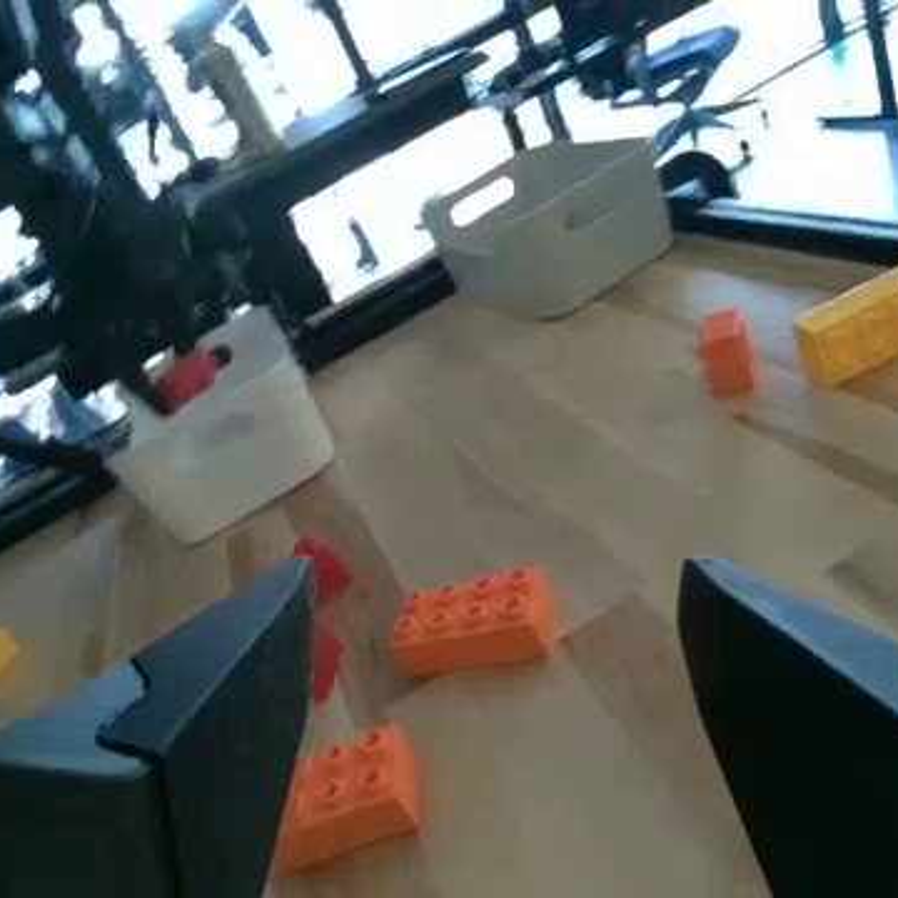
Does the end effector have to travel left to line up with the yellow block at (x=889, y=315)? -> No.
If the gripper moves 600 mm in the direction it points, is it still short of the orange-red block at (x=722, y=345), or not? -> No.
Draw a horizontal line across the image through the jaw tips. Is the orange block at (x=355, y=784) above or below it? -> Below.
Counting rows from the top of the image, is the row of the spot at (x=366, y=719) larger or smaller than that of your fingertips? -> Larger.
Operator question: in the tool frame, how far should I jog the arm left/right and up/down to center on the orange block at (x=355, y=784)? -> Left by 36 mm and down by 152 mm.
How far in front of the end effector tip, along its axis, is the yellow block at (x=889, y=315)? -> Approximately 271 mm.
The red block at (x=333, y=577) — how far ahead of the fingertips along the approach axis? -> Approximately 274 mm.
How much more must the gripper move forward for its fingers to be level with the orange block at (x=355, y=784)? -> Approximately 127 mm.
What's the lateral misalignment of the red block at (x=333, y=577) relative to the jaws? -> Left by 60 mm.
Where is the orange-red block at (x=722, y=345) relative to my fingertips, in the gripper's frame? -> Right by 136 mm, down by 36 mm and forward by 302 mm.
